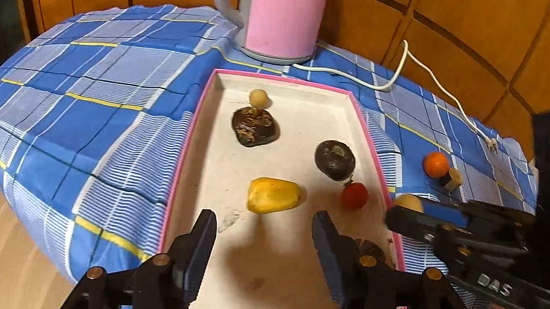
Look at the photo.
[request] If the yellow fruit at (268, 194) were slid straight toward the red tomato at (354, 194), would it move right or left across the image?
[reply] Right
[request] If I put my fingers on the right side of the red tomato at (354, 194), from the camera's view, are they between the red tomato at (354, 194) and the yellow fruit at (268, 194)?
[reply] No
